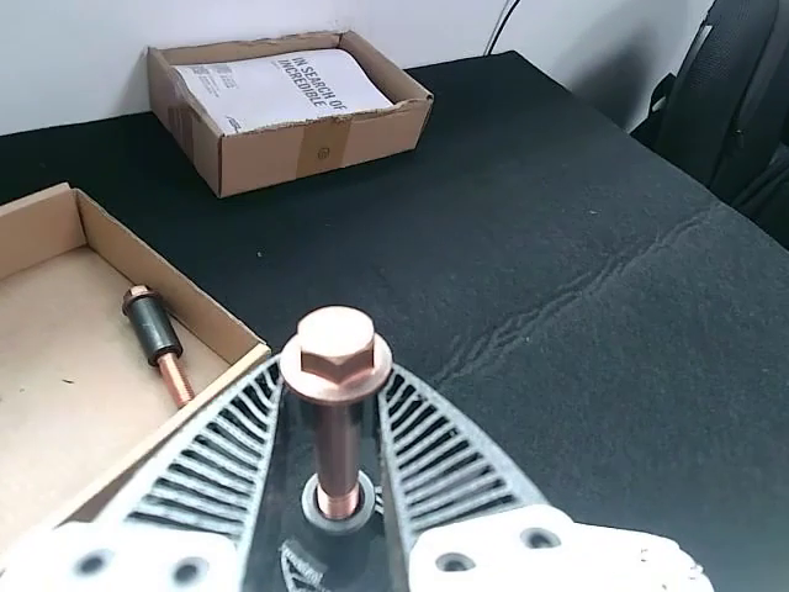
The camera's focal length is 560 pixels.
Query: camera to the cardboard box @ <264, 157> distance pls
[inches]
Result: It's roughly 15.1 inches from the lens.
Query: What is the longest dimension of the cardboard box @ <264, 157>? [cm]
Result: close to 20.6 centimeters
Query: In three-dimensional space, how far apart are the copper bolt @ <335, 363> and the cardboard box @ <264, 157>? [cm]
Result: They're about 30.1 centimeters apart.
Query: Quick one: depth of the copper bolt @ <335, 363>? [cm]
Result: About 11.0 centimeters.
